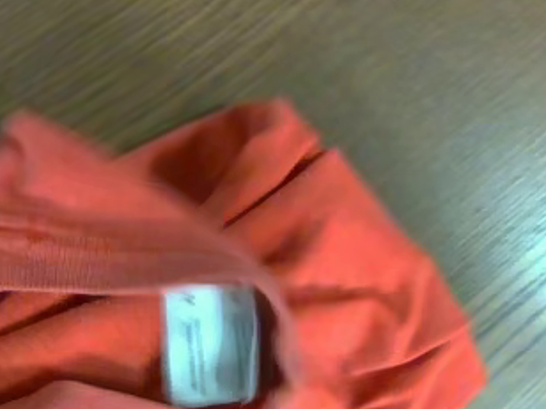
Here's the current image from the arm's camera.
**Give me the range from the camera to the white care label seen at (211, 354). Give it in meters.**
It's 0.162 m away.

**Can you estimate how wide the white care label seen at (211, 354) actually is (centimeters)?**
Best guess: 2.6 cm.

